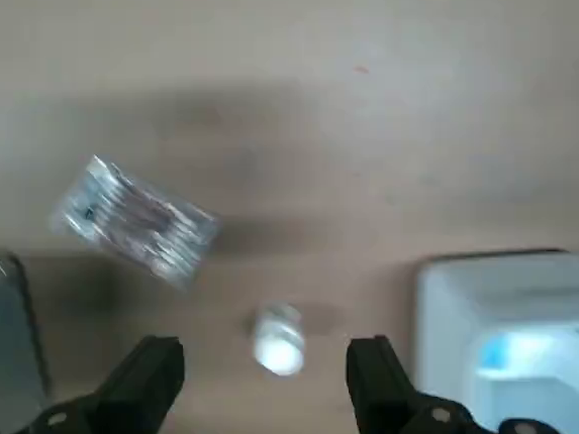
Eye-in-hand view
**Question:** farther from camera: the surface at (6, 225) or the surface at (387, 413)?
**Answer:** the surface at (6, 225)

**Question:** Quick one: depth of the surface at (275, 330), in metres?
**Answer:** roughly 0.33 meters

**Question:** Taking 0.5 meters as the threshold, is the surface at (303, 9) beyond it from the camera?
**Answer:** no

